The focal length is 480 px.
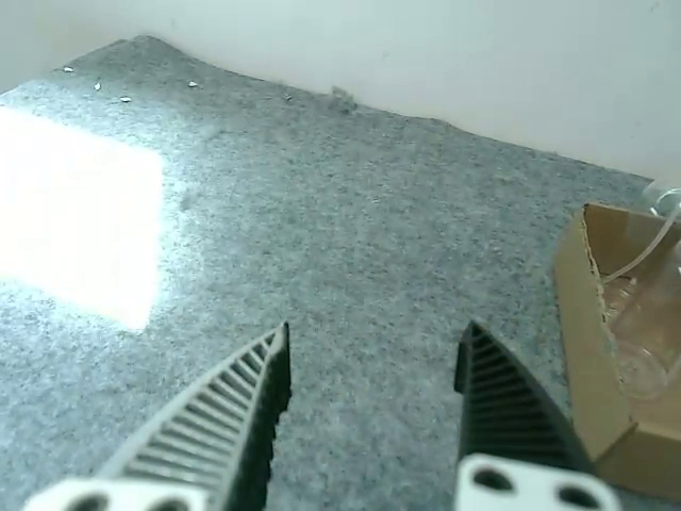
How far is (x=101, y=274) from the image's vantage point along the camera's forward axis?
269 mm

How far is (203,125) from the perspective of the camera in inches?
14.72

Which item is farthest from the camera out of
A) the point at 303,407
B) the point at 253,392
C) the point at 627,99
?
the point at 627,99

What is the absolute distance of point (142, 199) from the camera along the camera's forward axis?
0.31m

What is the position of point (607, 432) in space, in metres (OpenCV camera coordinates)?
(0.107, 0.069, 0.193)

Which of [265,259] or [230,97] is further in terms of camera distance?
[230,97]

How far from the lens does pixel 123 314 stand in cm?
25.2

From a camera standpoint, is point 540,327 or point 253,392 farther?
point 540,327

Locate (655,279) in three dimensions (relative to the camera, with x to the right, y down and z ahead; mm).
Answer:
(184, 11, 281)

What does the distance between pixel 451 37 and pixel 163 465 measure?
36.9 centimetres

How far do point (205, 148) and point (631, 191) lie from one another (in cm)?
31.3

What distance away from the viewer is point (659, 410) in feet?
0.77

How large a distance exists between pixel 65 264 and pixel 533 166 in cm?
32.1

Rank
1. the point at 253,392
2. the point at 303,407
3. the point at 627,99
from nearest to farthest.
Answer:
the point at 253,392, the point at 303,407, the point at 627,99

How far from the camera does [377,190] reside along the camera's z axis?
0.33 m

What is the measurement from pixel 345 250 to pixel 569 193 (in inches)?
6.79

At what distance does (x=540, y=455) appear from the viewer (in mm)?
93

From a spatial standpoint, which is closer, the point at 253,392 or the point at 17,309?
the point at 253,392

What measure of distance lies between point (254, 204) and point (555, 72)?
24.0 cm

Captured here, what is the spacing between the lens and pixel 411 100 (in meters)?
0.40

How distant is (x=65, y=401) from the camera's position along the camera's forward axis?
0.22 m

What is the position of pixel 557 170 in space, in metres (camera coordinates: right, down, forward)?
(0.161, -0.066, 0.360)

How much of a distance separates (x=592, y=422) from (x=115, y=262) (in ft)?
0.84
